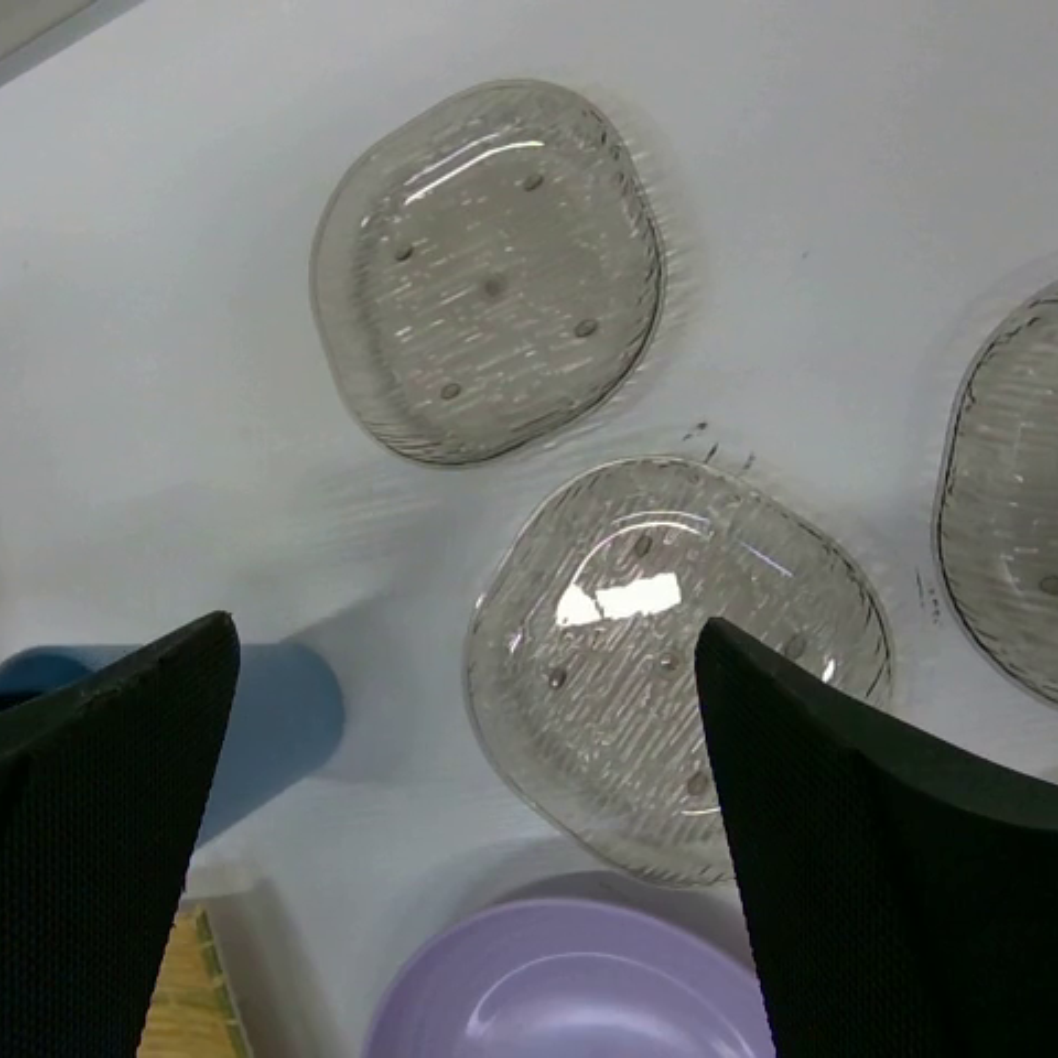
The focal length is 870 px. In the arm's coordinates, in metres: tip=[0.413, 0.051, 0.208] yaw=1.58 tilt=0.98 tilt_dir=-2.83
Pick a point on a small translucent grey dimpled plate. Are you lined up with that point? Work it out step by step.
Small translucent grey dimpled plate: at (490, 265)
Spot straight below the gripper: (692, 598)
Offset right in the picture ≈ -0.080 m
Offset up in the picture ≈ 0.135 m
Picture right, in the arm's axes = (cos(yaw), sin(yaw)) = (cos(1.58), sin(1.58)) = (-0.009, 1.000)
Picture up, in the arm's axes = (-sin(yaw), cos(yaw)) = (-1.000, -0.009)
Move = offset right × picture right + offset up × picture up = -0.080 × (-0.009, 1.000) + 0.135 × (-1.000, -0.009) = (-0.134, -0.081) m
New position = tip + move = (0.413, 0.051) + (-0.134, -0.081) = (0.279, -0.030) m
Distance to move = √((-0.134)² + (-0.081)²) = 0.157 m
Lined up (within 0.02 m)? 0.157 ≥ 0.02, so no
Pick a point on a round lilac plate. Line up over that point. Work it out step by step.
Round lilac plate: at (534, 979)
Spot straight below the gripper: (692, 598)
Offset right in the picture ≈ -0.060 m
Offset up in the picture ≈ -0.149 m
Picture right, in the arm's axes = (cos(yaw), sin(yaw)) = (cos(1.58), sin(1.58)) = (-0.009, 1.000)
Picture up, in the arm's axes = (-sin(yaw), cos(yaw)) = (-1.000, -0.009)
Move = offset right × picture right + offset up × picture up = -0.060 × (-0.009, 1.000) + (-0.149) × (-1.000, -0.009) = (0.150, -0.059) m
New position = tip + move = (0.413, 0.051) + (0.150, -0.059) = (0.563, -0.008) m
Distance to move = √(0.150² + (-0.059)²) = 0.161 m
Already lined up (within 0.02 m)? 0.161 ≥ 0.02, so no
